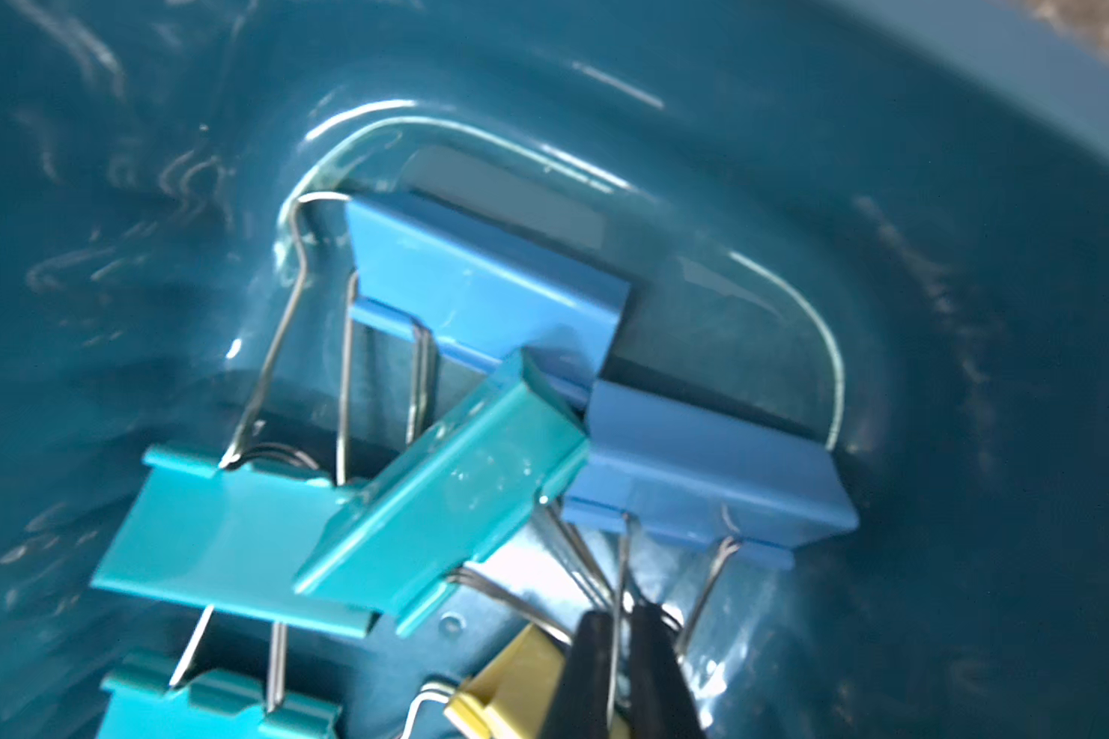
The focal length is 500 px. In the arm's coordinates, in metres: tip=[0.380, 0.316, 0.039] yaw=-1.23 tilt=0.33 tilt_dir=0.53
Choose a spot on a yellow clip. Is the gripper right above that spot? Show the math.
Yellow clip: at (496, 708)
Where the gripper would land: (620, 580)
Error right in the image ~ -0.024 m
Error up in the image ~ -0.016 m
Image right, in the arm's axes = (cos(yaw), sin(yaw)) = (cos(-1.23), sin(-1.23)) = (0.334, -0.942)
Image up, in the arm's axes = (-sin(yaw), cos(yaw)) = (0.942, 0.334)
Move = error right * image right + error up * image up = -0.024 * (0.334, -0.942) + (-0.016) * (0.942, 0.334) = (-0.023, 0.017) m
Target = tip + move = (0.380, 0.316) + (-0.023, 0.017) = (0.357, 0.333) m
Distance to move = sqrt((-0.023)**2 + 0.017**2) = 0.029 m
Lined up (within 0.02 m)? 0.029 >= 0.02, so no
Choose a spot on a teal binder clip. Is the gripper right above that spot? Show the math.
Teal binder clip: at (216, 536)
Where the gripper would land: (620, 580)
Error right in the image ~ -0.081 m
Error up in the image ~ 0.015 m
Image right, in the arm's axes = (cos(yaw), sin(yaw)) = (cos(-1.23), sin(-1.23)) = (0.334, -0.942)
Image up, in the arm's axes = (-sin(yaw), cos(yaw)) = (0.942, 0.334)
Move = error right * image right + error up * image up = -0.081 * (0.334, -0.942) + 0.015 * (0.942, 0.334) = (-0.013, 0.081) m
Target = tip + move = (0.380, 0.316) + (-0.013, 0.081) = (0.367, 0.397) m
Distance to move = sqrt((-0.013)**2 + 0.081**2) = 0.082 m
Lined up (within 0.02 m)? 0.082 >= 0.02, so no
